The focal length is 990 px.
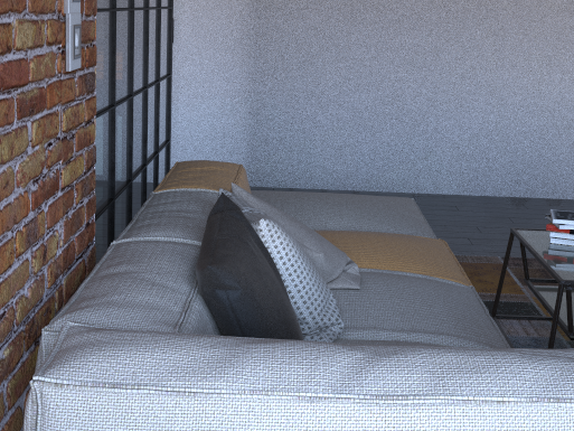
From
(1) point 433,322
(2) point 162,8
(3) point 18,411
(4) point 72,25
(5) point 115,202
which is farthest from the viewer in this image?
(2) point 162,8

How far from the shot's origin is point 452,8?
653 cm

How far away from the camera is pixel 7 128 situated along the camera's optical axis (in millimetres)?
1836

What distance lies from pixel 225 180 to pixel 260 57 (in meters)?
3.30

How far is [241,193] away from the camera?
3.10m

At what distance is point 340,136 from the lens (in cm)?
672

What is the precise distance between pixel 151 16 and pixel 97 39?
1323 mm

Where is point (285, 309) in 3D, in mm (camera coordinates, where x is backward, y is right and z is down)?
(-2287, -2, 215)

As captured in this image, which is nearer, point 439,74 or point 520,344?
point 520,344

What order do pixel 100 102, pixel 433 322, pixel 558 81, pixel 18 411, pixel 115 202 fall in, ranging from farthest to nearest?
pixel 558 81
pixel 115 202
pixel 100 102
pixel 433 322
pixel 18 411

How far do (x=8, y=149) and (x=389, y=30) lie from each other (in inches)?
197

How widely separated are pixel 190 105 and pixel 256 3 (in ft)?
2.66

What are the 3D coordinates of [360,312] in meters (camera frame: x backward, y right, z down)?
(-2.73, 0.20, 0.27)

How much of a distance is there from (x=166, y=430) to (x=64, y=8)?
105 cm

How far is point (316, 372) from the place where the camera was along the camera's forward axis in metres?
1.65

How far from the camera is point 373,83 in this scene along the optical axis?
6.64 meters

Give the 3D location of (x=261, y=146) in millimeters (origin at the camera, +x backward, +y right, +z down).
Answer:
(-6743, -174, -472)

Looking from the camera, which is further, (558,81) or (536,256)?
(558,81)

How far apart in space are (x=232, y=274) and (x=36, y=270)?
0.40 m

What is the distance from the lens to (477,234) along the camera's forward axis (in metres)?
5.62

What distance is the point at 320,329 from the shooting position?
2.58 m

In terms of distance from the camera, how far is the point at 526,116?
6674 mm

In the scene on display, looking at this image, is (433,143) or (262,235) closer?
(262,235)
